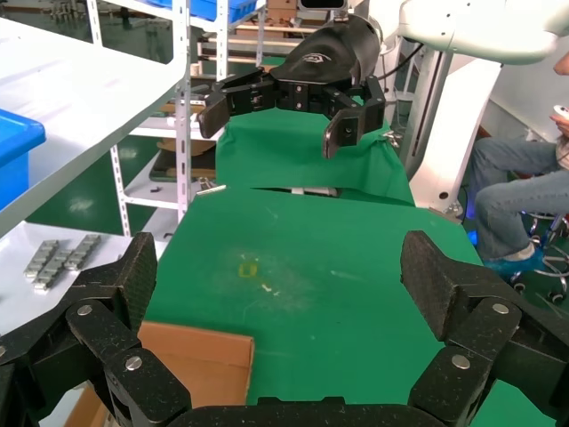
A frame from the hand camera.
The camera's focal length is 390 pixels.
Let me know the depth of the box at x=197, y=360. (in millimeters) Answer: approximately 520 millimeters
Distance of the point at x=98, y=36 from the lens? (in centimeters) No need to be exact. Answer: approximately 129 centimeters
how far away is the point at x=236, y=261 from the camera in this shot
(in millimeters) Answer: approximately 719 millimeters
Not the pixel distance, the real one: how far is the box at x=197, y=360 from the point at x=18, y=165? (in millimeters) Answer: approximately 339 millimeters
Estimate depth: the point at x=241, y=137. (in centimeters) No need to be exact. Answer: approximately 142 centimeters
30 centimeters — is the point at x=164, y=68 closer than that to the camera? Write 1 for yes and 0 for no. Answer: 0
